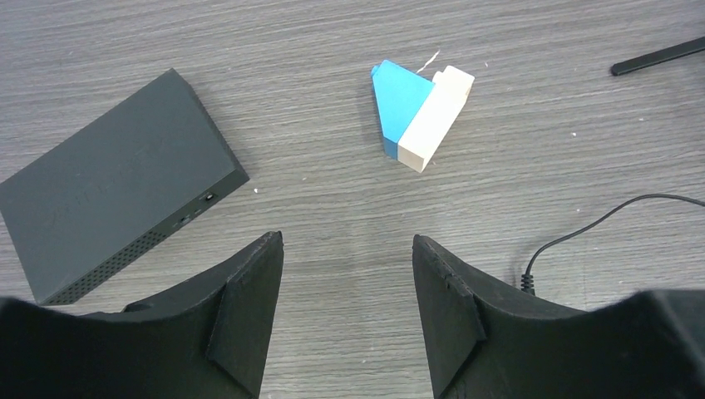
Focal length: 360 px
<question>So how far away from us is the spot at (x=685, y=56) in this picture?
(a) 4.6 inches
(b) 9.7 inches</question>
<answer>(b)</answer>
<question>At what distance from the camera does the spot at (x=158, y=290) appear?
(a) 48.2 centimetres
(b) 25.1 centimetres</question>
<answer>(b)</answer>
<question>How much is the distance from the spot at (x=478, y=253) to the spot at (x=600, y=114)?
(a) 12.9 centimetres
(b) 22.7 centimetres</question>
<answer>(a)</answer>
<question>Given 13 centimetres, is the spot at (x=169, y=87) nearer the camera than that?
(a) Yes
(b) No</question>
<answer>(b)</answer>
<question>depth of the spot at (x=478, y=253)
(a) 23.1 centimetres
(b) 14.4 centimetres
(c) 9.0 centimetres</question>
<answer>(a)</answer>
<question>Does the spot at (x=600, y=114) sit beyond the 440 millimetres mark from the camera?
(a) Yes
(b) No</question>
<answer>(b)</answer>
